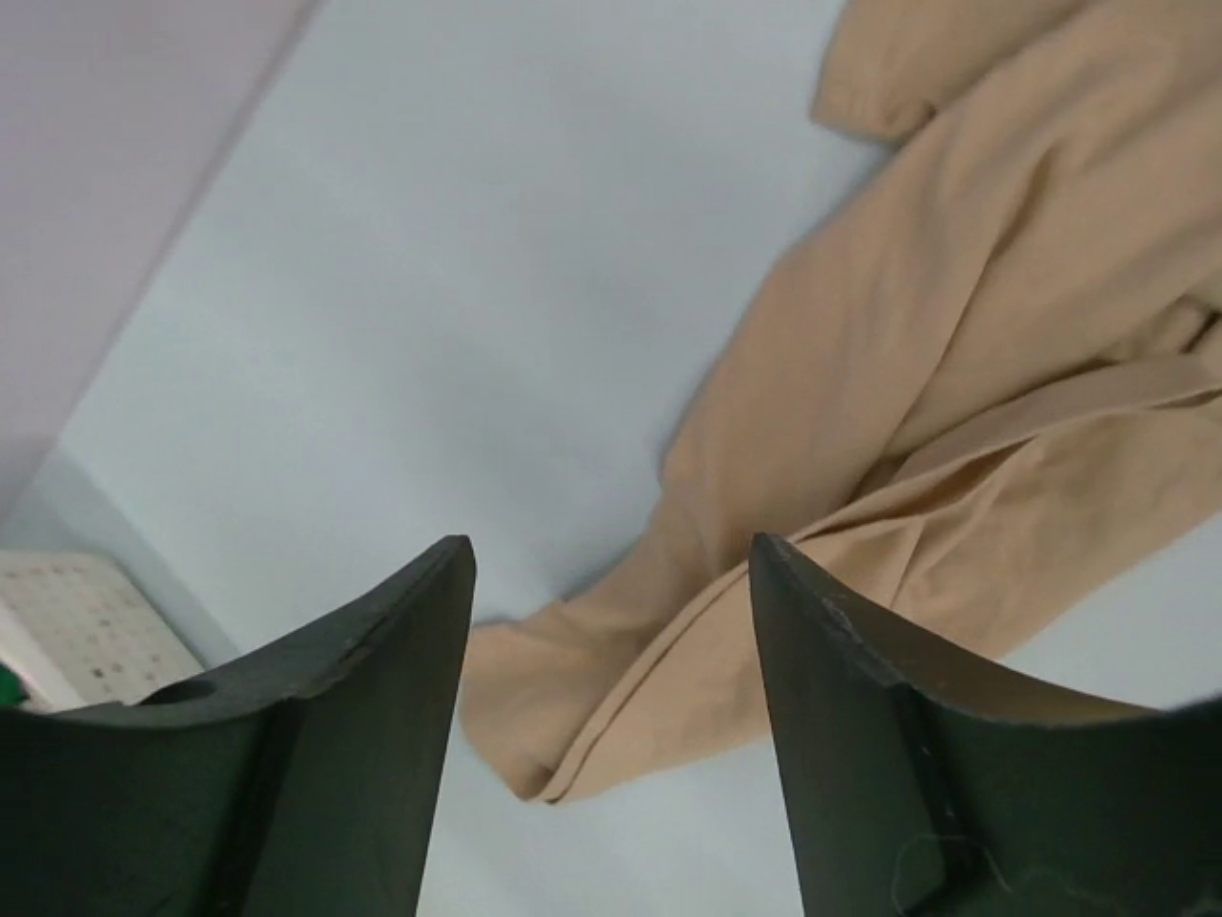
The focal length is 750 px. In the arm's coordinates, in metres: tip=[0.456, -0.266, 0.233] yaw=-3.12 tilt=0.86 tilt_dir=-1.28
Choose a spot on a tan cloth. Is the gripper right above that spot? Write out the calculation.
Tan cloth: pixel (961, 396)
Going straight down, the gripper lands at: (747, 474)
Error right in the picture ≈ 0.091 m
Error up in the picture ≈ 0.035 m
Picture right, in the arm's axes = (cos(yaw), sin(yaw)) = (cos(-3.12), sin(-3.12)) = (-1.000, -0.022)
Picture up, in the arm's axes = (-sin(yaw), cos(yaw)) = (0.022, -1.000)
Move = error right × picture right + error up × picture up = 0.091 × (-1.000, -0.022) + 0.035 × (0.022, -1.000) = (-0.090, -0.037) m
Target = tip + move = (0.456, -0.266) + (-0.090, -0.037) = (0.366, -0.303) m
Distance to move = √((-0.090)² + (-0.037)²) = 0.097 m
Lined up (within 0.02 m)? 0.097 ≥ 0.02, so no
